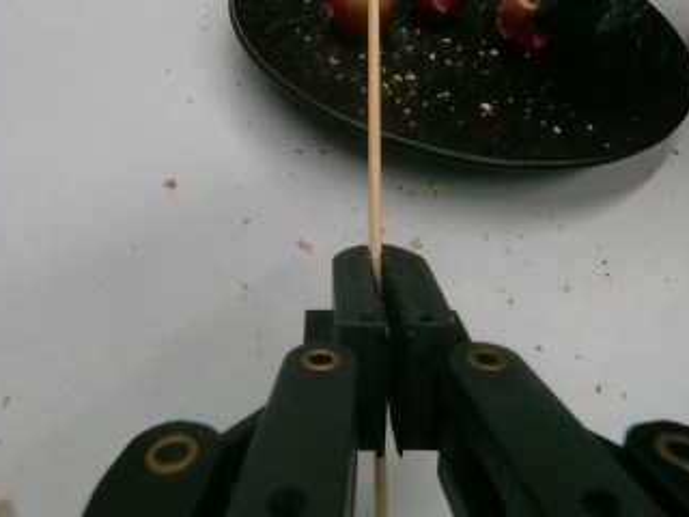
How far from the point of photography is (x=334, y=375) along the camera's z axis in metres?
0.07

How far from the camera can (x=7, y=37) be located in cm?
20.3

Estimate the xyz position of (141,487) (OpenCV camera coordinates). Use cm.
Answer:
(-2.3, 2.6, 5.1)

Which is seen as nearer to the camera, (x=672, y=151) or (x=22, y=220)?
(x=22, y=220)

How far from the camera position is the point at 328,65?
0.19 meters

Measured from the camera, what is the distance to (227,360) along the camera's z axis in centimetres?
12.9

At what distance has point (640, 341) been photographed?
149 millimetres

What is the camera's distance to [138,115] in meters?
0.18

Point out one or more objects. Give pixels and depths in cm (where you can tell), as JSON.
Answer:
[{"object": "plate", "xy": [515, 119], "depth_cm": 18.9}, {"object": "thin wooden skewer", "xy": [371, 138]}]

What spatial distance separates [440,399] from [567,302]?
0.10 m

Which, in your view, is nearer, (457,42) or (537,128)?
(537,128)

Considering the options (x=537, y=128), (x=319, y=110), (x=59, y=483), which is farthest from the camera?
(x=537, y=128)

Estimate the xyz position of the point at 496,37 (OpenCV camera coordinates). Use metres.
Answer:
(0.075, -0.109, 0.232)

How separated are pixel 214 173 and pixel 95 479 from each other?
0.10 meters

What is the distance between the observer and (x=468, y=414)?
0.209ft

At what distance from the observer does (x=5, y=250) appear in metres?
0.14

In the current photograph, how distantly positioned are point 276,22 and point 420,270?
15.7 centimetres

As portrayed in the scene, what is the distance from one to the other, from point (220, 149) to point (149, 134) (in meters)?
0.03
